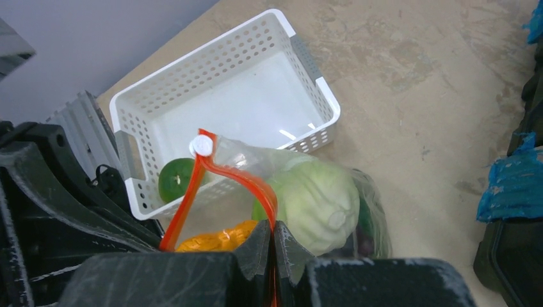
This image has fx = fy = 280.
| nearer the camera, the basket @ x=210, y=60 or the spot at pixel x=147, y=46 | the basket @ x=210, y=60 |
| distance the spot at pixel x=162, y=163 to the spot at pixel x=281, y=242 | 406 mm |
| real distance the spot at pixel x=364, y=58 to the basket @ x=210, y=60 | 244 mm |
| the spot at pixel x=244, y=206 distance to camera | 415 mm |
